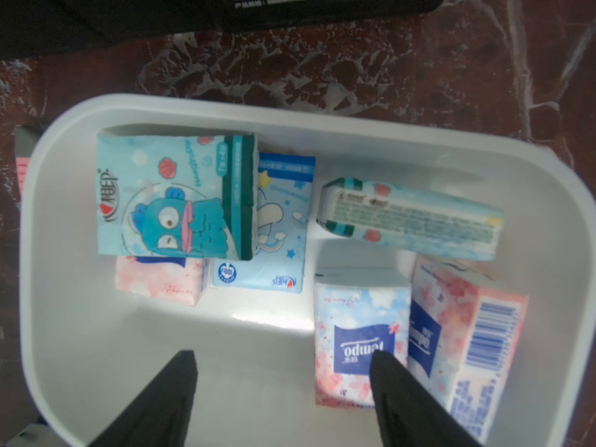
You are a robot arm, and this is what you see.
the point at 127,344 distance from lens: 16.4 cm
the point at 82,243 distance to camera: 13.2 cm
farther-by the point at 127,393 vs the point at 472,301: 2.4 cm
